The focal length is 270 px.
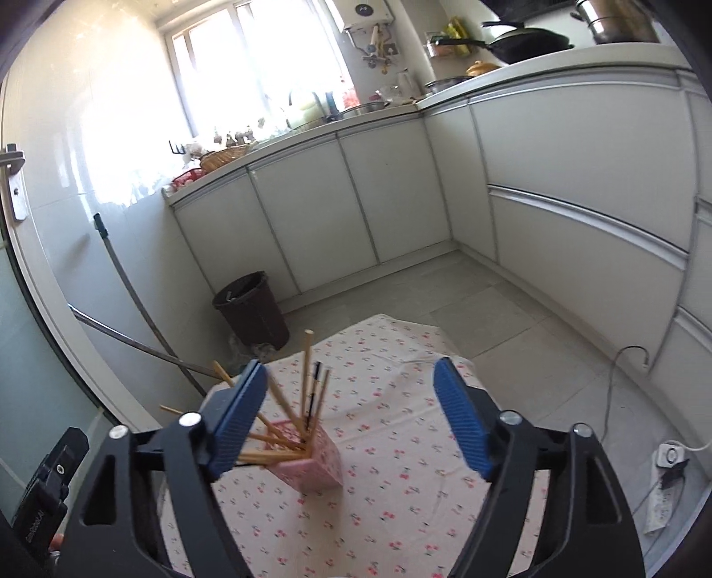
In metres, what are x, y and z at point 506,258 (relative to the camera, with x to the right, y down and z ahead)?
(0.583, -0.132, 0.912)

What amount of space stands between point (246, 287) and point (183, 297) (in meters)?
0.30

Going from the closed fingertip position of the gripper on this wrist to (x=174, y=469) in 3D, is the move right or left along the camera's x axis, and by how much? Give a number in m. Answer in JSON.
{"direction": "left", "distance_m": 0.048}

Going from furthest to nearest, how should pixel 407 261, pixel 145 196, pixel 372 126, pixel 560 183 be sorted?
pixel 407 261 > pixel 372 126 > pixel 145 196 > pixel 560 183

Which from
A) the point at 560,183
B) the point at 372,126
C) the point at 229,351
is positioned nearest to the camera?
the point at 560,183

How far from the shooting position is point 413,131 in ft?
3.46

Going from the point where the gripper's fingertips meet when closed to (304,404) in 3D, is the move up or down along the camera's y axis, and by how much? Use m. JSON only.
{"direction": "down", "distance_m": 0.099}

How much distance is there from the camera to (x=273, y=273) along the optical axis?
1244 millimetres

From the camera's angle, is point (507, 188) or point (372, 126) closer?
point (507, 188)

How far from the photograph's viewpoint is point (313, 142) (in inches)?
40.22

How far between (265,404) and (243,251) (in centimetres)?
85.4

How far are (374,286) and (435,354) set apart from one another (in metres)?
0.86

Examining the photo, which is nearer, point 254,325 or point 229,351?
point 254,325

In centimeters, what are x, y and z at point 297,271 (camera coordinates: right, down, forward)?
(-25.3, -10.3, 126.3)

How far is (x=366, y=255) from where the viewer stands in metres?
1.29

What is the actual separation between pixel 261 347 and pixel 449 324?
2.355 ft

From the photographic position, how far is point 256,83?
1.30 metres

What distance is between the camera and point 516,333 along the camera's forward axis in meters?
0.77

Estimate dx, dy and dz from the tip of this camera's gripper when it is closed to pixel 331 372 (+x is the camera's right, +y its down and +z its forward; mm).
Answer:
(-39, 117, 394)

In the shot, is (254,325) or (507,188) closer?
(507,188)

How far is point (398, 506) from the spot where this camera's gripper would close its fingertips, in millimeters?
276

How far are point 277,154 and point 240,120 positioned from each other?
0.76m

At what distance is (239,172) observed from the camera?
3.345ft

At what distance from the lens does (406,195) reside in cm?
118.6

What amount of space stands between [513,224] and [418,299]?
0.50m

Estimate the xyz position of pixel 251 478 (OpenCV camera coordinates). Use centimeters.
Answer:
(-16.4, 30.4, 35.5)

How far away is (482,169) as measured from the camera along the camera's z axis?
818 millimetres
